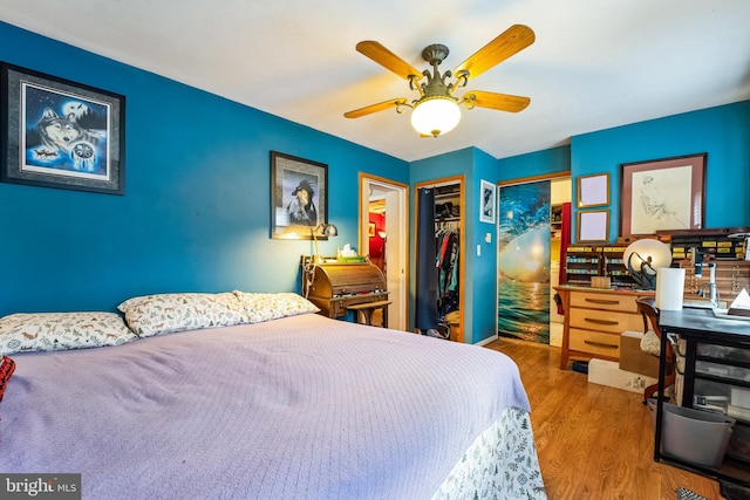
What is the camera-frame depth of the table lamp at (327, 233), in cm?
298.4
